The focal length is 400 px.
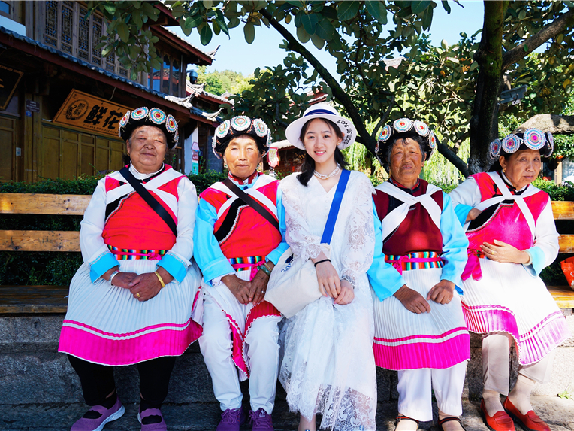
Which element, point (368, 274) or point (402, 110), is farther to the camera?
point (402, 110)

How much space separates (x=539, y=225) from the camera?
9.49 feet

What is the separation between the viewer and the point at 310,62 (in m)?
4.86

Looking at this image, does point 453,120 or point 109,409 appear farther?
point 453,120

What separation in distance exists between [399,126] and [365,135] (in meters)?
2.13

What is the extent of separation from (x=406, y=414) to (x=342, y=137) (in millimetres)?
1810

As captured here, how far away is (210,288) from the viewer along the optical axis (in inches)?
105

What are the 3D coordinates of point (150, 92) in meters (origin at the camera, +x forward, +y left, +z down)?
(10.31, 3.46, -3.12)

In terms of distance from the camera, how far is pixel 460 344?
237cm

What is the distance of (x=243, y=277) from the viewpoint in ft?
8.98

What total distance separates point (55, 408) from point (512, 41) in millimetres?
6244

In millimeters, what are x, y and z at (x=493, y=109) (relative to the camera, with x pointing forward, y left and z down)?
(4024, -2107, -1078)

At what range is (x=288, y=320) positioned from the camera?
2573mm

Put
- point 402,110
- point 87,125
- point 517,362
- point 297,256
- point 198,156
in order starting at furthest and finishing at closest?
point 198,156
point 87,125
point 402,110
point 517,362
point 297,256

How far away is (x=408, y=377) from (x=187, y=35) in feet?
8.50

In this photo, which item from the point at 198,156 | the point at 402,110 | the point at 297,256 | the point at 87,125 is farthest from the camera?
the point at 198,156

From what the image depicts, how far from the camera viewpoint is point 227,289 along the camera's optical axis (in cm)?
265

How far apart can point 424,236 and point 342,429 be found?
1.31m

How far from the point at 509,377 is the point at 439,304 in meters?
1.10

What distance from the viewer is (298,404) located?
7.31 feet

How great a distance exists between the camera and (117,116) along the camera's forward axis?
10.8 meters

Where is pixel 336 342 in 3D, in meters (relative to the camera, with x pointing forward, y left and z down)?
(2.28, -0.28, 0.72)

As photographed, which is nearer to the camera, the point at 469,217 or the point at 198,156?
the point at 469,217
